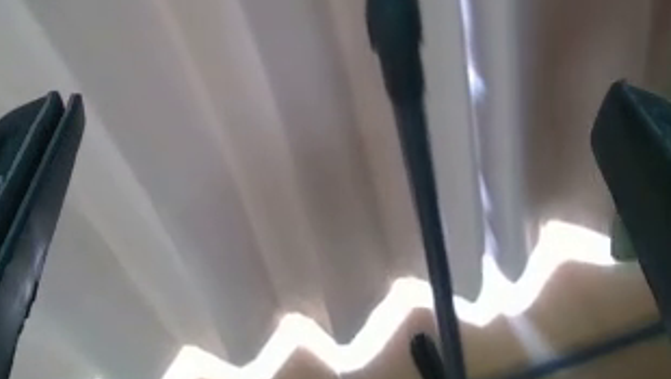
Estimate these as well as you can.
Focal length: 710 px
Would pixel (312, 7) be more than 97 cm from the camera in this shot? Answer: no
